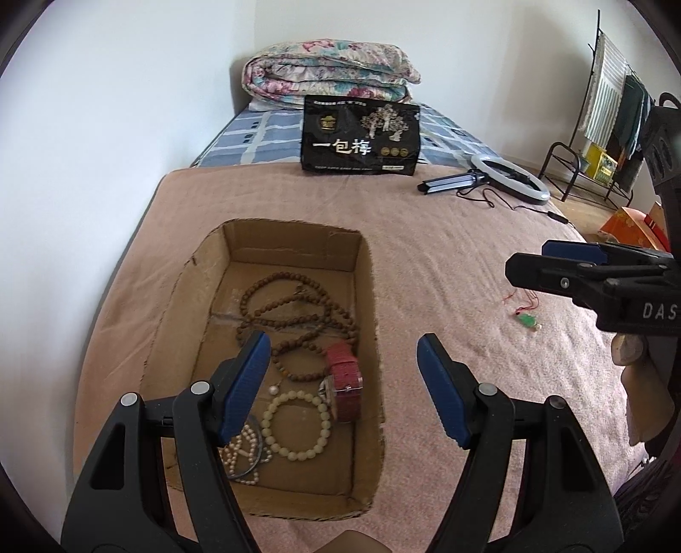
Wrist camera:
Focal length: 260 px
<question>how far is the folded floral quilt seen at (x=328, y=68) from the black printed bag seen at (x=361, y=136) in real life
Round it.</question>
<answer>about 68cm</answer>
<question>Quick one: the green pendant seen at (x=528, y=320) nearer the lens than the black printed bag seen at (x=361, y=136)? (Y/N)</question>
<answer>Y</answer>
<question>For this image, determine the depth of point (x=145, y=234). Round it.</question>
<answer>about 33cm</answer>
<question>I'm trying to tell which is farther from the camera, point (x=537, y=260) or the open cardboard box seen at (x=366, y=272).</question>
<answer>the open cardboard box seen at (x=366, y=272)</answer>
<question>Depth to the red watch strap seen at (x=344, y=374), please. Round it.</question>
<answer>about 17cm</answer>
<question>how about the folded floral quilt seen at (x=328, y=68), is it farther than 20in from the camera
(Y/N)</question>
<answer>Y</answer>
